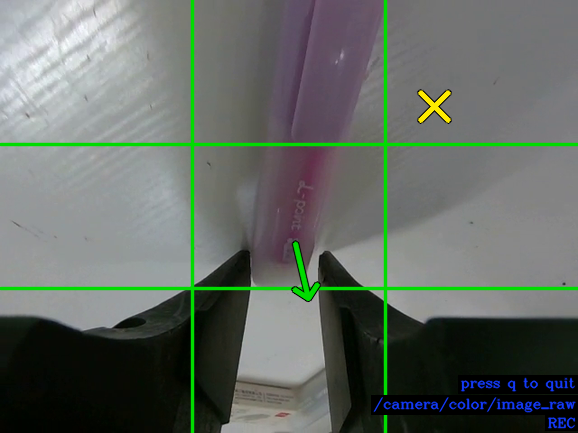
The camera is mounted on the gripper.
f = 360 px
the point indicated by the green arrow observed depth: 18 centimeters
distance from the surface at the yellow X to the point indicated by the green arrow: 11 centimeters
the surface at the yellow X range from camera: 11 centimeters
